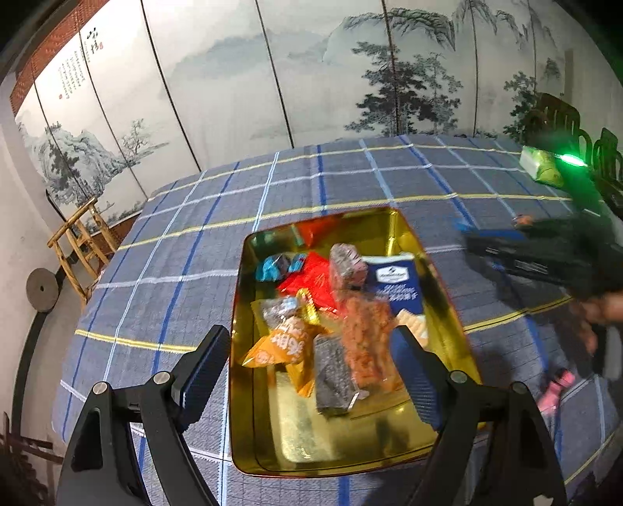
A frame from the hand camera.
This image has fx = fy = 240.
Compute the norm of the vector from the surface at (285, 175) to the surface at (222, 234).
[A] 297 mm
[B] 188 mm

[B]

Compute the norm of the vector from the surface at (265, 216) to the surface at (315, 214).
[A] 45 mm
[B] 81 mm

[B]

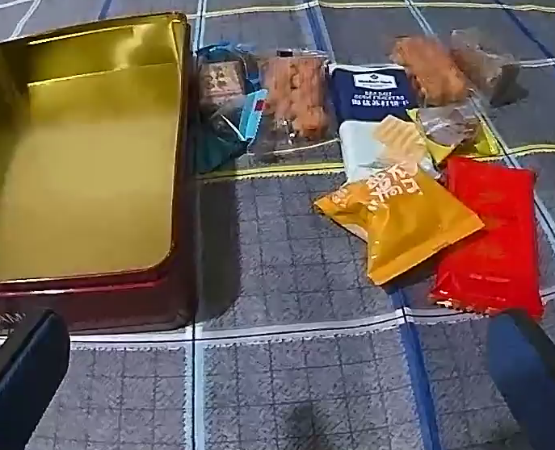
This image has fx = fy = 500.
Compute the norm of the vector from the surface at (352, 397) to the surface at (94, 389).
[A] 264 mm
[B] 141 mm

[B]

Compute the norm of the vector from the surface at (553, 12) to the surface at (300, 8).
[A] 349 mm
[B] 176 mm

[A]

